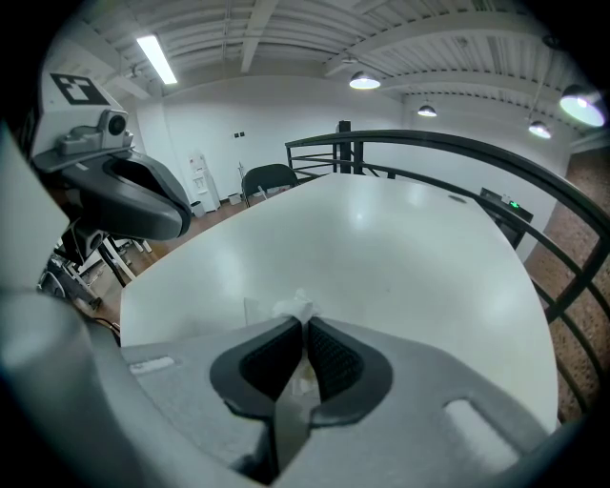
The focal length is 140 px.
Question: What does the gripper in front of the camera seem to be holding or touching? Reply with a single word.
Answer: Tissue

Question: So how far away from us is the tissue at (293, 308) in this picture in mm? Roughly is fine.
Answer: 105

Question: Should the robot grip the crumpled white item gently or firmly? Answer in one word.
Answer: Gently

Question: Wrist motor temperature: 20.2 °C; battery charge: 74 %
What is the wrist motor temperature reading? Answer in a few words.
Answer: 20.2 °C

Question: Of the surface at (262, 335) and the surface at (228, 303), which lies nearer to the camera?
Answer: surface at (262, 335)

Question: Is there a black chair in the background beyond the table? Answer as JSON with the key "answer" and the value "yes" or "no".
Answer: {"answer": "yes"}

